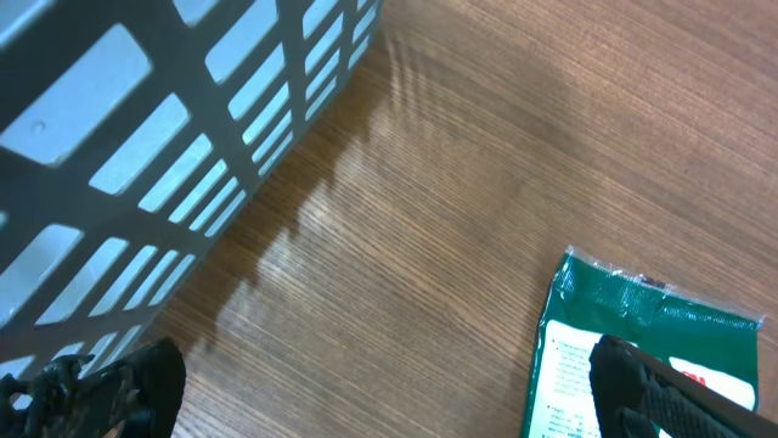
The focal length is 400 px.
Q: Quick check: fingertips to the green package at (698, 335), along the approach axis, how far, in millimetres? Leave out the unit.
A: 113
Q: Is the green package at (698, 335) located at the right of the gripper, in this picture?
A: yes
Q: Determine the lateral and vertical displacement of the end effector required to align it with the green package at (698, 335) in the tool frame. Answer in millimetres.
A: 188 to the right, then 95 down
